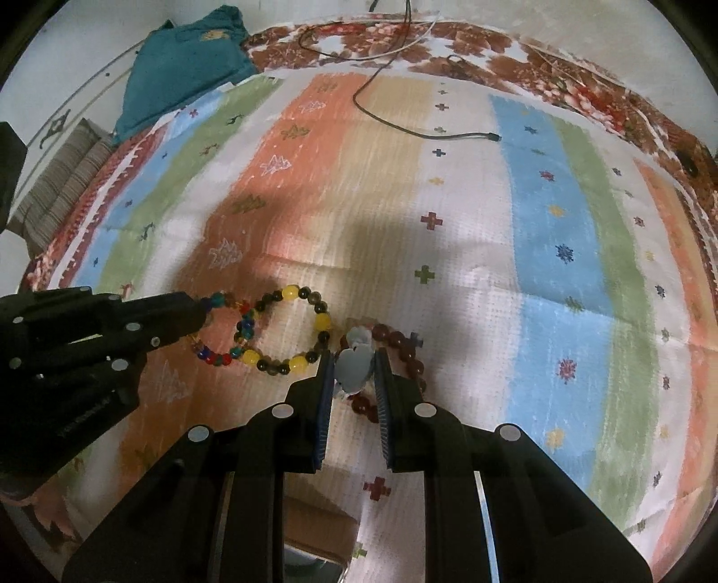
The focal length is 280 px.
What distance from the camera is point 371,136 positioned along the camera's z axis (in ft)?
1.004

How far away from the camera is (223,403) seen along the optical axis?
7.59 inches

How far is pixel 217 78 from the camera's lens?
43.3 centimetres

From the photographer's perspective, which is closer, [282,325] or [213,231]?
[282,325]

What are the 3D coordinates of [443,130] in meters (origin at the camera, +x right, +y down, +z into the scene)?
(0.112, -0.215, 0.304)

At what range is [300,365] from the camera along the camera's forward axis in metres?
0.203

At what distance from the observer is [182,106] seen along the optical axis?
42.6 cm

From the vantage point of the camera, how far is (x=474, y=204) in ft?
0.818

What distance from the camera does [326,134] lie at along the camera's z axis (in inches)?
12.36

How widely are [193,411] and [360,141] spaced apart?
1.118ft

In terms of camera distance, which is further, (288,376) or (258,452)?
(288,376)

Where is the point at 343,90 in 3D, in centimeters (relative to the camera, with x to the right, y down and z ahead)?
(-2.4, -33.3, 36.2)

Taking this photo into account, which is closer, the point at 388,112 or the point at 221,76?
the point at 388,112

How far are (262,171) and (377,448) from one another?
12.26 inches

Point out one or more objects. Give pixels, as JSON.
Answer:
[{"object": "pale white bead bracelet", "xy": [354, 368]}]

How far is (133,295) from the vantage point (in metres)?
0.243

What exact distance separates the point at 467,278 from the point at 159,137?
0.613 meters

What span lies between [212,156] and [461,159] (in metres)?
0.337
